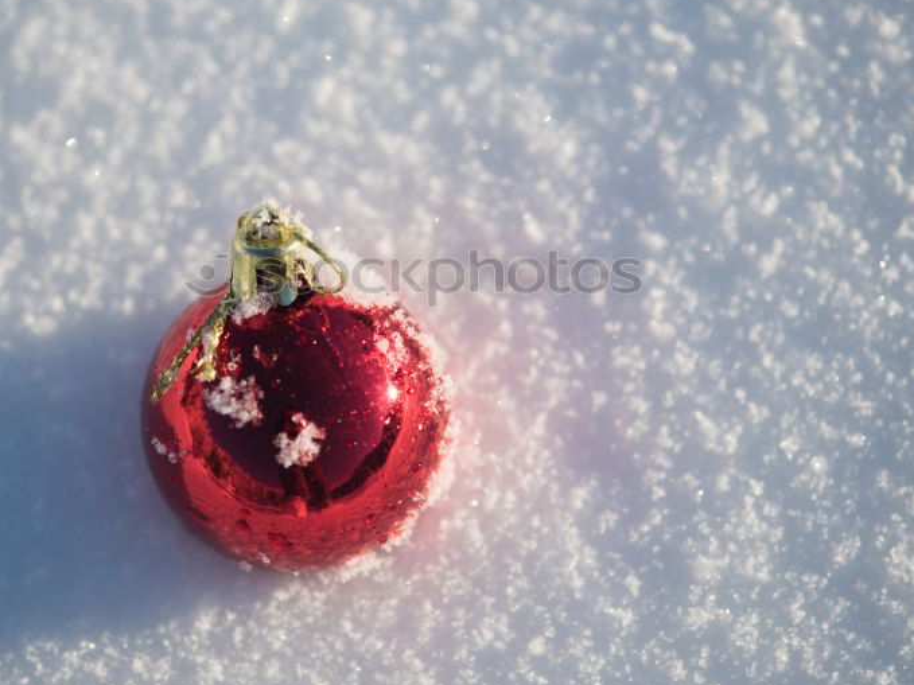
1. what's the real distance pixel (875, 572) to the ornament hanging loop at (256, 275)
Tell me briefly.
They're about 16.1 cm apart.
2. Now find how far pixel (94, 127) is from pixel (155, 307). Tell me briefly.
~4.5 cm
3. Quick one: pixel (94, 127) or the red christmas ornament at (291, 409), which is farther out from the camera? Tell me briefly.
It's pixel (94, 127).
4. Measure the red christmas ornament at (291, 409) to pixel (448, 263), straight line. Tell me briefly.
Estimated: 7.0 cm.
5. Tell me which of pixel (875, 572) and the ornament hanging loop at (256, 275) sits nearer to the lens. Tell me briefly.
The closer one is the ornament hanging loop at (256, 275).
